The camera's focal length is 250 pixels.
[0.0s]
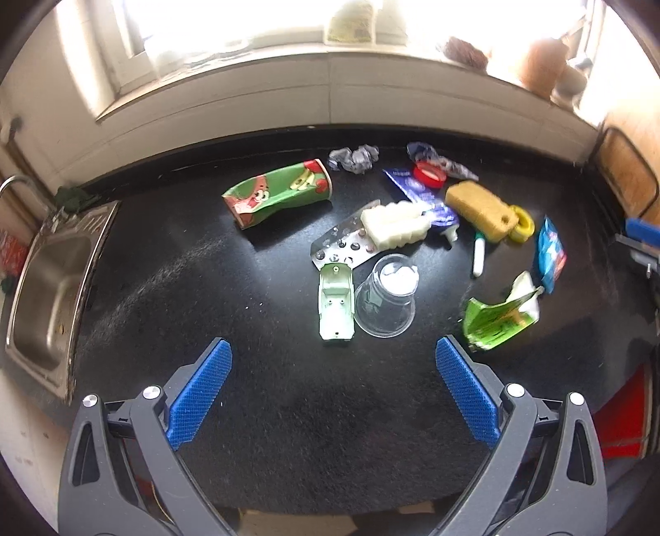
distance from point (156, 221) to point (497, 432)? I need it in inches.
16.9
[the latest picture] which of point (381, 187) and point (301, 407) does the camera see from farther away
point (381, 187)
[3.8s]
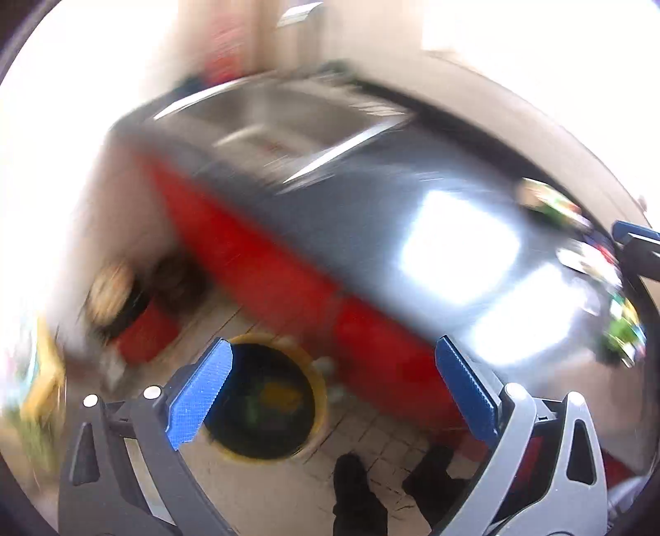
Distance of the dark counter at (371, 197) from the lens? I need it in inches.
11.2
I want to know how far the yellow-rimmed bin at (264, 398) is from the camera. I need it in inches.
21.0
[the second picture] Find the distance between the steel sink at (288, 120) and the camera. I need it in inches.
22.8
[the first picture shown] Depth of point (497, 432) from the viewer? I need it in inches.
2.1
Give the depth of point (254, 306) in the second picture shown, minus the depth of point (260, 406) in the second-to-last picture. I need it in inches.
20.5
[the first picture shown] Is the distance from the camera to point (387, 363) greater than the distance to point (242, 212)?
no
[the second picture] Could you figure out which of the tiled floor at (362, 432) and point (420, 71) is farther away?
tiled floor at (362, 432)
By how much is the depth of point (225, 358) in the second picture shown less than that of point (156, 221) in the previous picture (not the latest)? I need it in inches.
8.7
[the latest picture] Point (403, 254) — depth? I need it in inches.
9.5
